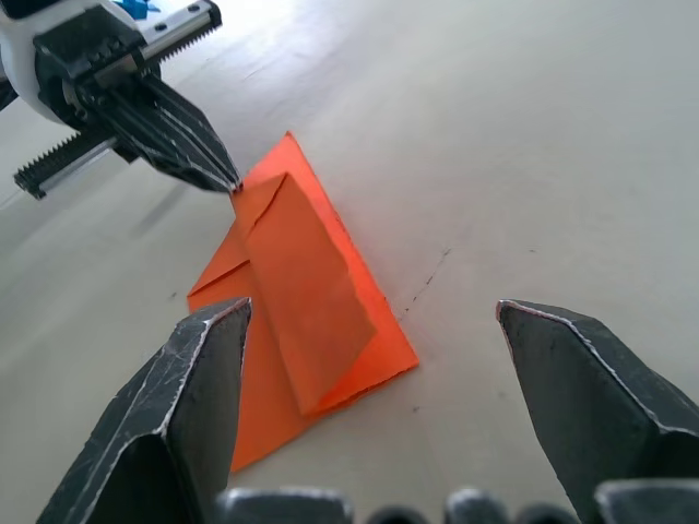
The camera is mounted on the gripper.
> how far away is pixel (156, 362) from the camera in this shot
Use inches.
approx. 2.7in
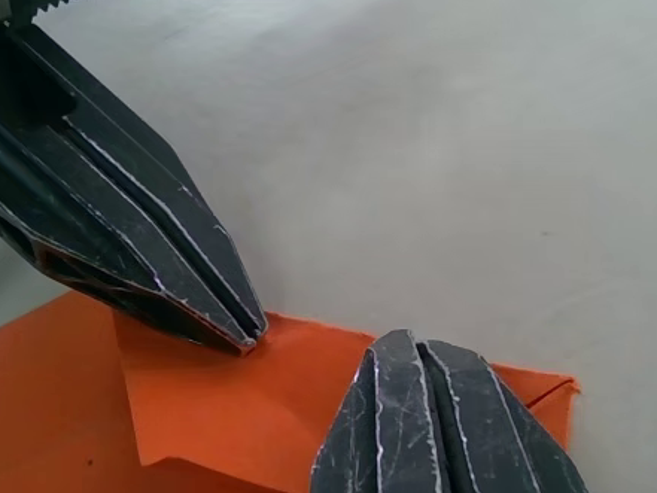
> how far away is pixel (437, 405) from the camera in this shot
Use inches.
approx. 2.8in
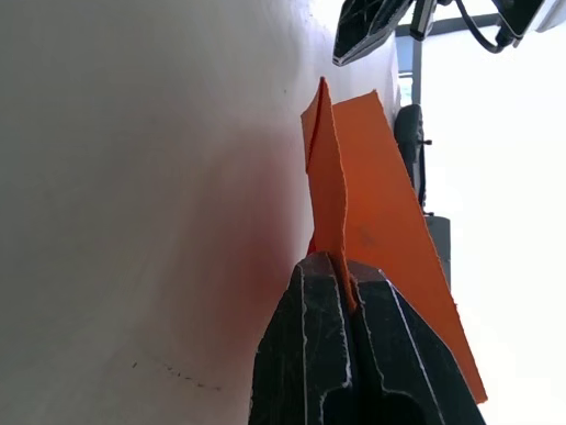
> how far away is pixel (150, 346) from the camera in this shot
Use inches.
approx. 3.6in
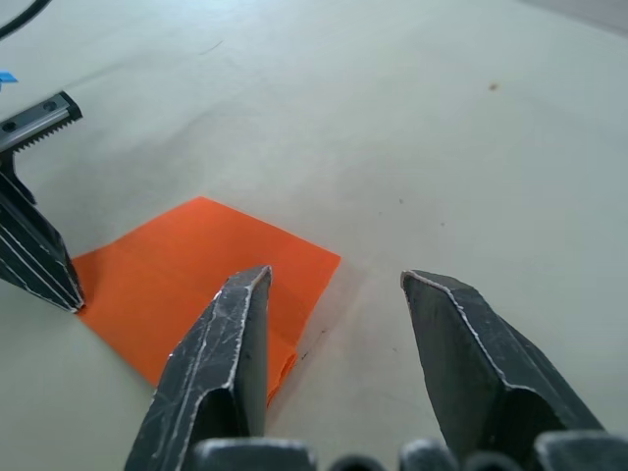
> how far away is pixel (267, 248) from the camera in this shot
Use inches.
approx. 5.9in
